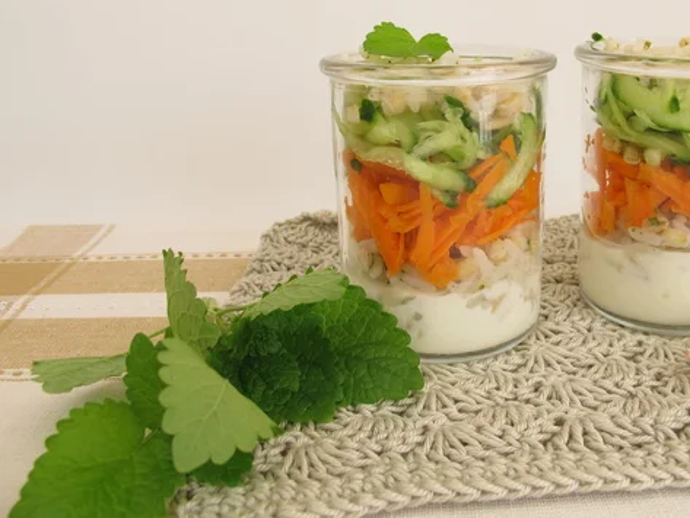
Q1. From the camera's point of view, is the jar rim seen at (442, 75) or the mint sprig seen at (215, 393) farther away?
A1. the jar rim

Q2. How far do you reckon the surface at (595, 296) is from the surface at (619, 266) in cm?
A2. approximately 1.9 centimeters

Q3. Would you say the clear glass jar with rice salad seen at (444, 191) lies more than 20 centimeters from where the camera is? Yes or no?
A3. yes

Q4. Estimate the real-world distance between the mint sprig seen at (215, 393) and the clear glass jar with rice salad seen at (444, 191). [cm]
A4. approximately 10.9 centimeters

Q5. Of the surface at (595, 296) and the surface at (292, 247), is the latter farther from the camera? Yes or no?
A5. yes

